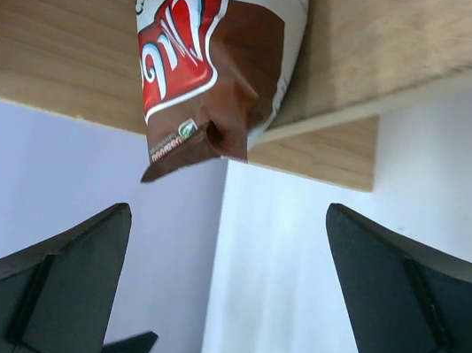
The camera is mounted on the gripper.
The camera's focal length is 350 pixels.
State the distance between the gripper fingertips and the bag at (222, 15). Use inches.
Approx. 3.6 in
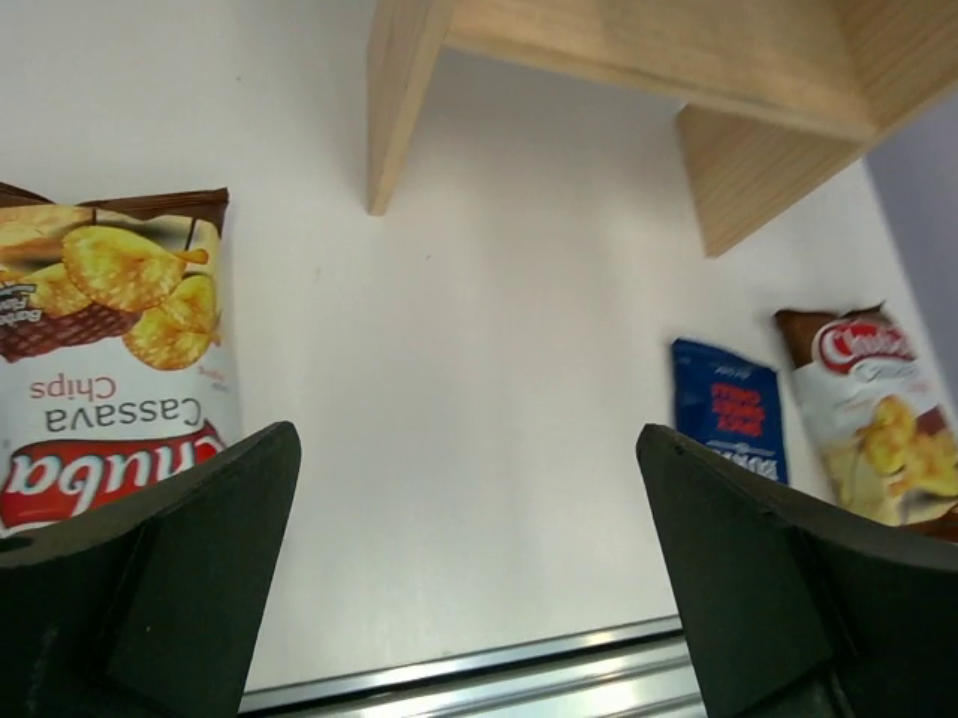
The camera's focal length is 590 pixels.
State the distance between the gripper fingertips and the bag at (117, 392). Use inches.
Approx. 11.9 in
